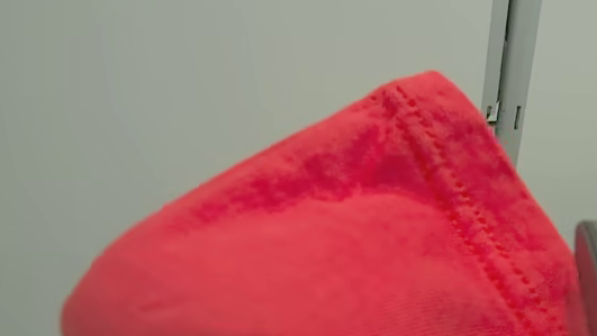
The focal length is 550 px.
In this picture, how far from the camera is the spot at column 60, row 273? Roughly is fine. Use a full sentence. The spot at column 60, row 273 appears at a camera distance of 22 inches.
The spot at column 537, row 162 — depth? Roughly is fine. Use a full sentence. The z-distance from the camera to the spot at column 537, row 162 is 31 inches.
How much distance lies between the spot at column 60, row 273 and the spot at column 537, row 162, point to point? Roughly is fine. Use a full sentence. From the spot at column 60, row 273 to the spot at column 537, row 162 it is 25 inches.
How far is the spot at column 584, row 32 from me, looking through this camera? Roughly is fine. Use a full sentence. From the lens, the spot at column 584, row 32 is about 29 inches away.
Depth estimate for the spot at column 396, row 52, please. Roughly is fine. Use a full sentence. The scene depth at the spot at column 396, row 52 is 25 inches.
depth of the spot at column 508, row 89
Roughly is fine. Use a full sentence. From the look of it, the spot at column 508, row 89 is 29 inches from the camera.
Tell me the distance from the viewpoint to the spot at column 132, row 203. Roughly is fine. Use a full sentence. The camera is separated from the spot at column 132, row 203 by 23 inches.
